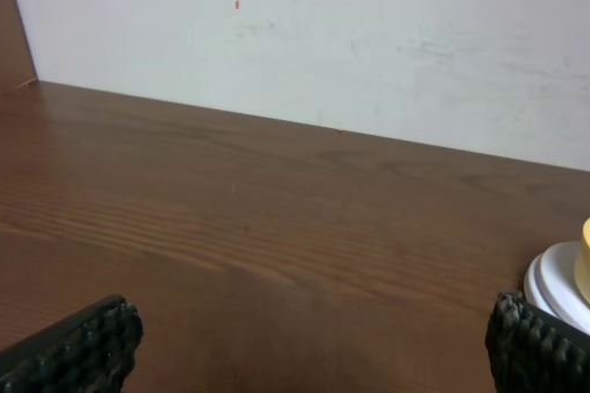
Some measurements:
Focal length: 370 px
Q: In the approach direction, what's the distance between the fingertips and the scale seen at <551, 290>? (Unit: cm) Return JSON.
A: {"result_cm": 16.4}
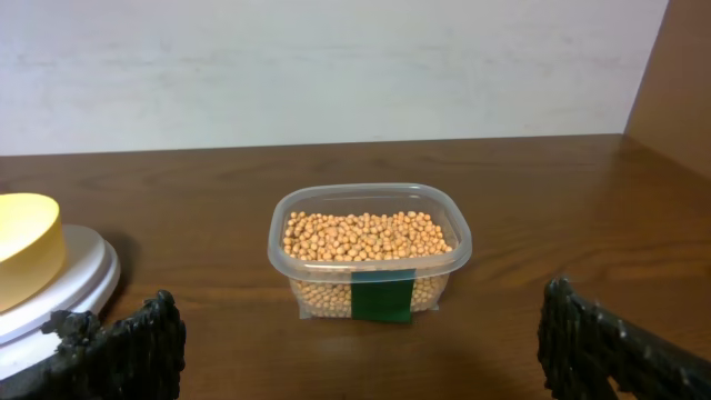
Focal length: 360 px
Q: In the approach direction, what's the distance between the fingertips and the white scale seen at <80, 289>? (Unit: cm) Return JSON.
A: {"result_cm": 15.5}
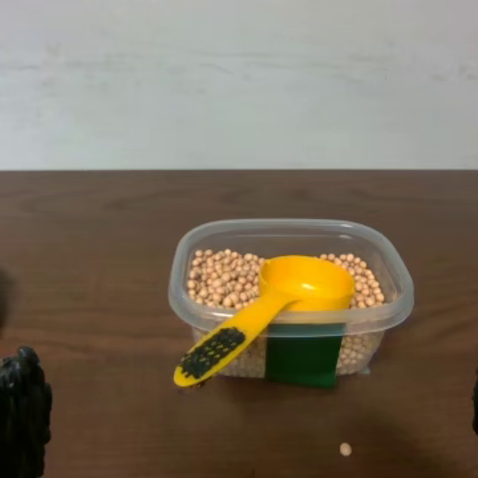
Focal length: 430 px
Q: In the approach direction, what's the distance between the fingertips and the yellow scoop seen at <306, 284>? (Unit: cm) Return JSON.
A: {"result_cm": 18.0}
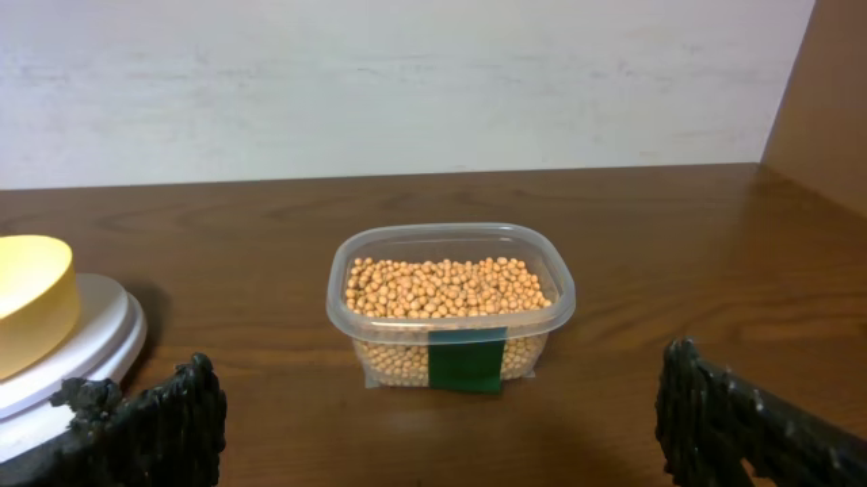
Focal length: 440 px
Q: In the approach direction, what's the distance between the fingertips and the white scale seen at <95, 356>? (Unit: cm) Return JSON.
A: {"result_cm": 15.2}
